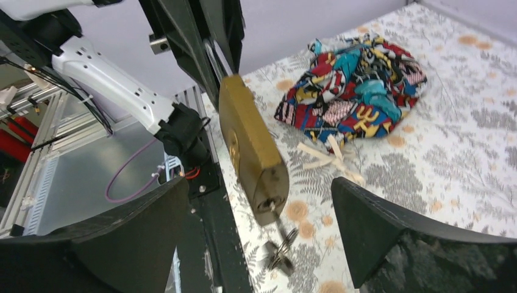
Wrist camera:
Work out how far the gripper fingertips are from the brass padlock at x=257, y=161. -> 5.5 centimetres
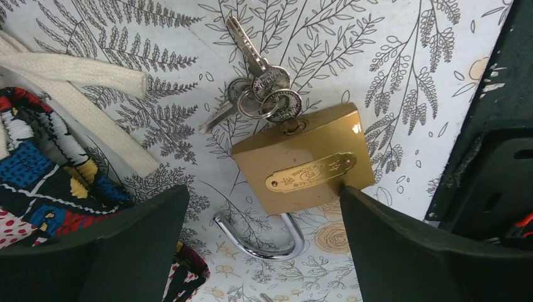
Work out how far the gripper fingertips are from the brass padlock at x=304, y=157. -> 3.0 centimetres
